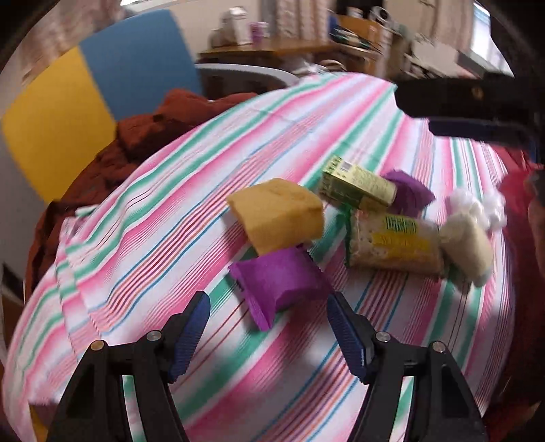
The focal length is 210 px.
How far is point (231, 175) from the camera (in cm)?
22.3
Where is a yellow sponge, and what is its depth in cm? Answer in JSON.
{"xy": [278, 213], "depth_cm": 14.3}
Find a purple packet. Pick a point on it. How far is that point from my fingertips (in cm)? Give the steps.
Where the fingertips would meet: at (267, 292), depth ≈ 13.1 cm
Purple packet: at (281, 286), depth ≈ 12.9 cm
Forward = object depth - fingertip depth = 12.9 - 13.1 = -0.2 cm
Right of the fingertips ≈ 0.9 cm
Down from the fingertips ≈ -0.4 cm
Total distance = √(forward² + right² + down²) = √((-0.2)² + 0.9² + (-0.4)²) = 1.0 cm
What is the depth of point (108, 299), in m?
0.154
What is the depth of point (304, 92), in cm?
31.8
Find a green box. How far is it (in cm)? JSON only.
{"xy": [358, 185], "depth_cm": 17.0}
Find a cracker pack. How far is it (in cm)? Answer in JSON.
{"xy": [395, 243], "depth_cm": 15.0}
